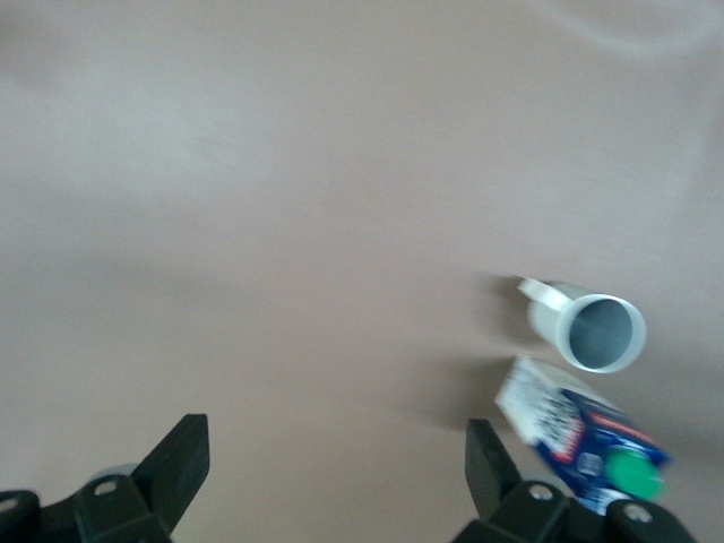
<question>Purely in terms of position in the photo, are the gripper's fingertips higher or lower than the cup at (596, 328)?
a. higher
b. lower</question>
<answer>b. lower</answer>
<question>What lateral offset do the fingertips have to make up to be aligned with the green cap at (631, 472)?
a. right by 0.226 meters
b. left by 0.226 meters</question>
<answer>a. right by 0.226 meters</answer>
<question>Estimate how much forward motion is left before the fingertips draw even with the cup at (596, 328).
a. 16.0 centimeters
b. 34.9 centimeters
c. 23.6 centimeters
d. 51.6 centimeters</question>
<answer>b. 34.9 centimeters</answer>
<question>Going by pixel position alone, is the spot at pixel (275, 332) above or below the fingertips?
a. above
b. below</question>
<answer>a. above</answer>
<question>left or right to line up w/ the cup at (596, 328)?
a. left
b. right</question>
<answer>b. right</answer>
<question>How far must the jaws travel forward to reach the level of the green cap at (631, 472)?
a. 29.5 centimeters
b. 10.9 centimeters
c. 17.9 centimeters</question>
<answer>c. 17.9 centimeters</answer>
